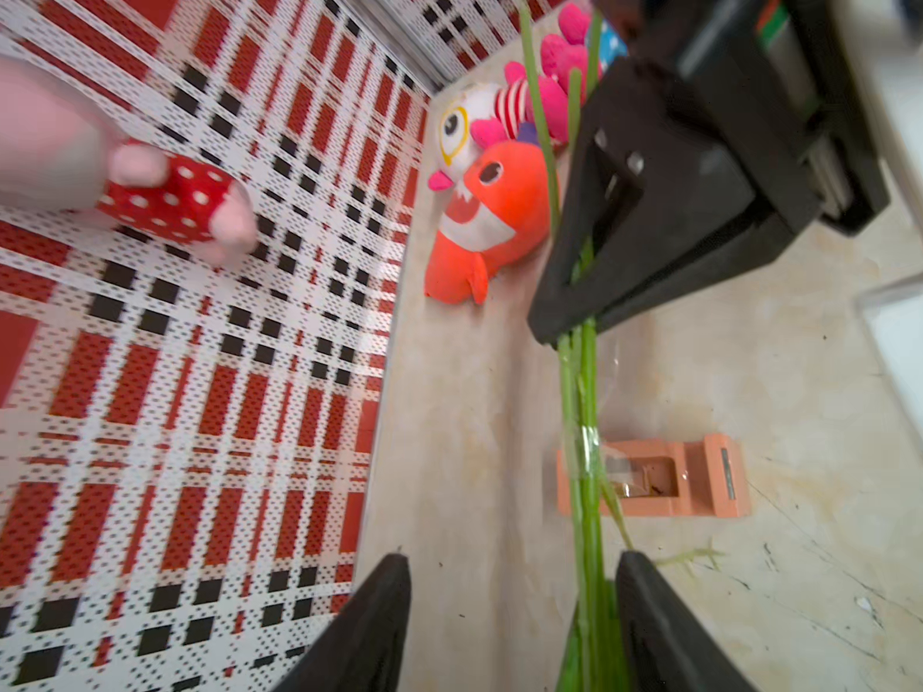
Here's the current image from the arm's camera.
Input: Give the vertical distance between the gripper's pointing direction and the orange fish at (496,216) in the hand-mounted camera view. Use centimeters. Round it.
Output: 3 cm up.
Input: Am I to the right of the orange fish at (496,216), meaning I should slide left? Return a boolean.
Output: True
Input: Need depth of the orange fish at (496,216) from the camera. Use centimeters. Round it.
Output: 35 cm.
